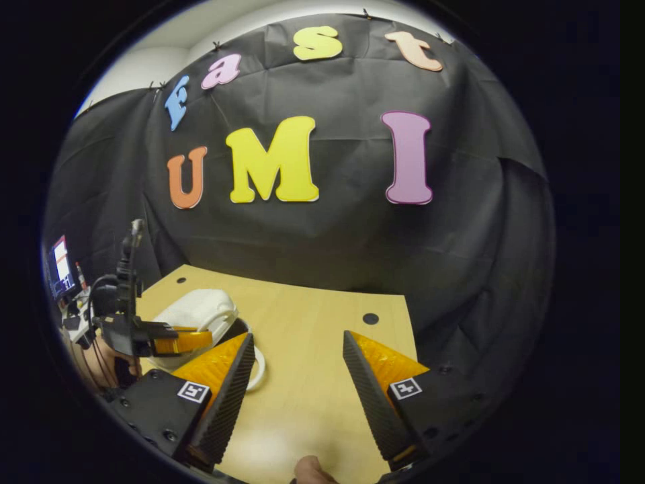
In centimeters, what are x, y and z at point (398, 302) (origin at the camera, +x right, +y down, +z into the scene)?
(28.3, 23.8, 74.0)

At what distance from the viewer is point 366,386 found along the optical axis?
8.8 cm

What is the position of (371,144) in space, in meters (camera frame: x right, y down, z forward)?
(0.153, -0.330, 0.595)

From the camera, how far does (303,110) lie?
1.945ft

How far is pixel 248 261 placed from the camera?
2.698 feet

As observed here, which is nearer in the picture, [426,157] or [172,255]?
[426,157]

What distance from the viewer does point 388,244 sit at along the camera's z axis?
70.1 centimetres

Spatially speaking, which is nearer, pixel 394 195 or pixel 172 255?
pixel 394 195

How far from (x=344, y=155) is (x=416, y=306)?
660 mm

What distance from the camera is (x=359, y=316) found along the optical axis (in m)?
0.675

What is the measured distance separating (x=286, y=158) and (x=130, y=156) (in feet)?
3.273

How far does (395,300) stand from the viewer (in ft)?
2.455

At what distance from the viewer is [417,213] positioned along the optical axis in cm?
64.9

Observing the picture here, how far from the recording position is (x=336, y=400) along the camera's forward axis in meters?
0.371

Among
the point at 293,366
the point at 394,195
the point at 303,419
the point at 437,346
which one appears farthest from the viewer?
the point at 437,346

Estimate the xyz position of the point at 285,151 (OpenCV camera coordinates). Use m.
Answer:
(-0.110, -0.334, 0.653)

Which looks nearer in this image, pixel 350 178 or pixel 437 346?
pixel 350 178

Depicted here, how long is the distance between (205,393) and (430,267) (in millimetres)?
776

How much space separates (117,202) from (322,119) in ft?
3.860

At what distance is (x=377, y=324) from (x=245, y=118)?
90.8 centimetres

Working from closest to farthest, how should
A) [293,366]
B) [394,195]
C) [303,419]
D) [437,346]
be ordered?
[303,419] < [293,366] < [394,195] < [437,346]

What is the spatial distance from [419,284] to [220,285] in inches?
30.61

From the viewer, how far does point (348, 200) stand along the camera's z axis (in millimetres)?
669
